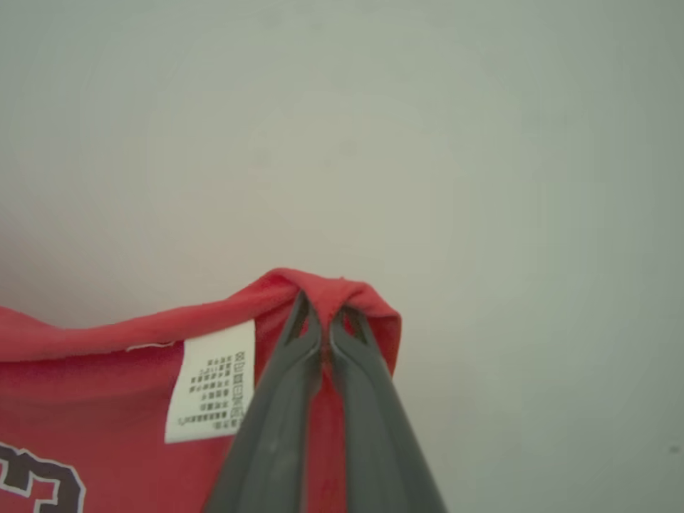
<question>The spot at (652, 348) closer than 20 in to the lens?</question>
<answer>yes</answer>
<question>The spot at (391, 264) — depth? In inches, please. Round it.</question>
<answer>9 in</answer>
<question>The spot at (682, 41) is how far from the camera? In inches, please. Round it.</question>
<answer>9 in</answer>
